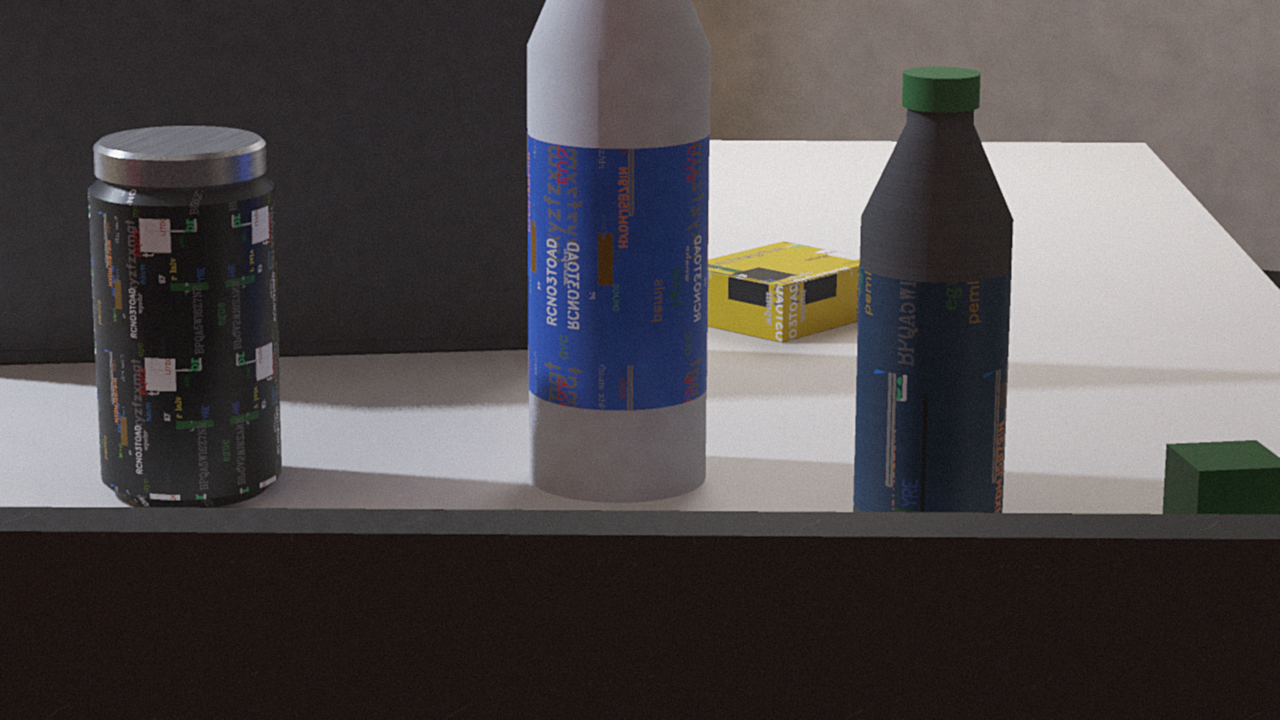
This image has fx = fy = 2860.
Question: Is the jar located at <185, 316> further away from the camera than the box located at <783, 291>? Answer yes or no.
Answer: no

Question: Which is nearer to the camera, would you say: the bottle located at <934, 312> or point <349, 293>?
Answer: the bottle located at <934, 312>

Question: depth check: the laptop located at <346, 159> vs point <1088, 58>, which is farther
Answer: point <1088, 58>

Question: Less than 2.4 feet between the lens and point <473, 301>? Answer yes or no.
Answer: no

Question: camera to point <1243, 2> distance pls
Answer: 15 feet

Question: i need the depth for point <950, 589>
Answer: 2 feet

